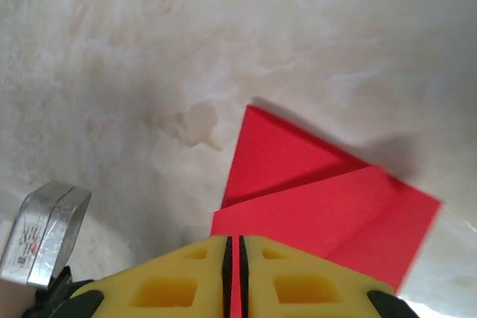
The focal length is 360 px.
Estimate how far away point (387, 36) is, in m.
0.132
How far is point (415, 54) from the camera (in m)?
0.126
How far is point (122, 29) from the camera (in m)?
0.270
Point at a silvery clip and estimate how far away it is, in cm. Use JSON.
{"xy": [43, 233], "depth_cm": 16.6}
